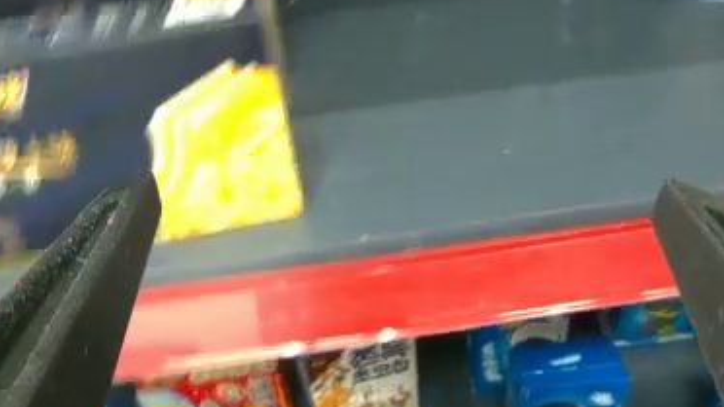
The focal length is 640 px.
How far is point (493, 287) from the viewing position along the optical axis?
301 millimetres

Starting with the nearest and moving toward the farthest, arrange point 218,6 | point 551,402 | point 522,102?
point 218,6, point 522,102, point 551,402

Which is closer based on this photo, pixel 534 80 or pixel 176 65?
pixel 176 65

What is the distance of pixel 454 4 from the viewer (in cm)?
50.2

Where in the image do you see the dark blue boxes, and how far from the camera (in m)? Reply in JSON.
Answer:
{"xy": [106, 92], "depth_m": 0.261}

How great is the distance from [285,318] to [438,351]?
0.450 m

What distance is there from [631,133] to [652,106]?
32mm

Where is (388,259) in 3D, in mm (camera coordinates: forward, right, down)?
(293, 11, 27)

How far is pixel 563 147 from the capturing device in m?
0.342

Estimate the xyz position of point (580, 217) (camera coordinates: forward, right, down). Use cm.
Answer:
(30.0, 10.2, 0.7)

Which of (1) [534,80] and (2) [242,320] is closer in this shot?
(2) [242,320]

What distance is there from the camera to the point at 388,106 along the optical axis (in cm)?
39.1

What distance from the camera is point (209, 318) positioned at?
0.293 m

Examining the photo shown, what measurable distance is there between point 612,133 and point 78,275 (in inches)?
12.40

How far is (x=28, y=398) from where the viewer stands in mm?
73

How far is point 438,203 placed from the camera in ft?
1.030

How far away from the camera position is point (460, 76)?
41.1cm

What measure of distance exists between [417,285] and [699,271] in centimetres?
19.4
